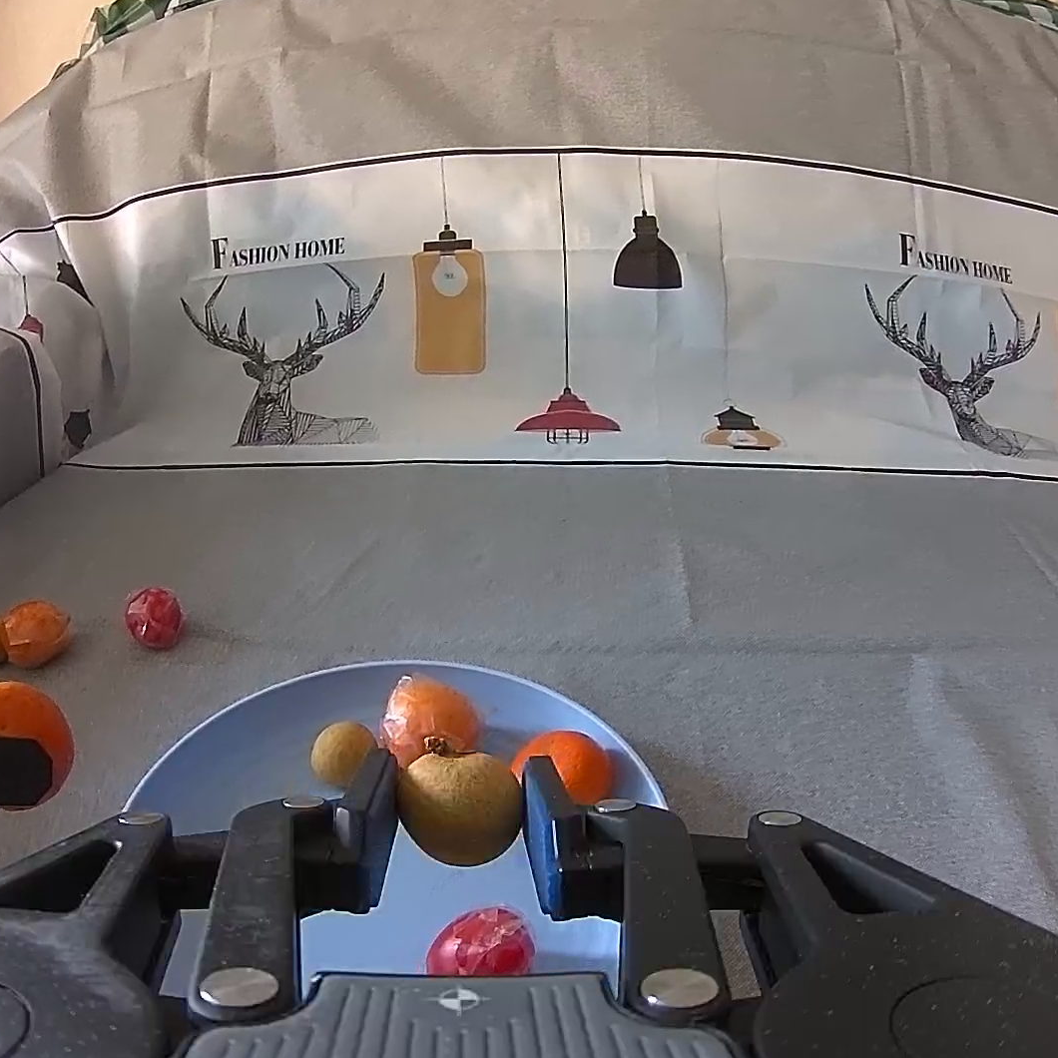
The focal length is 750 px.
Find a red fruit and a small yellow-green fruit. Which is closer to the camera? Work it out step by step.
Red fruit: pixel (487, 941), depth ≈ 20.4 cm
Small yellow-green fruit: pixel (343, 735), depth ≈ 28.6 cm
Compare the depths: 20.4 < 28.6
Answer: red fruit
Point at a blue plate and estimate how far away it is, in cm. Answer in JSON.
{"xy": [244, 757], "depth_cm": 29.2}
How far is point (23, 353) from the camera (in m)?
0.487
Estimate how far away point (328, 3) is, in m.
0.514
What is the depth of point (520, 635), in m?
0.371
